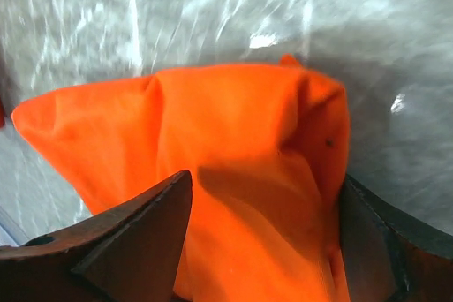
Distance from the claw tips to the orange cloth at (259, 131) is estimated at 1.0 in.
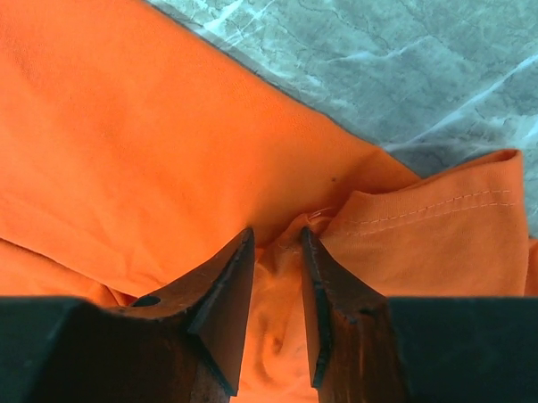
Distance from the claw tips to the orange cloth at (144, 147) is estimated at 2.5 in.
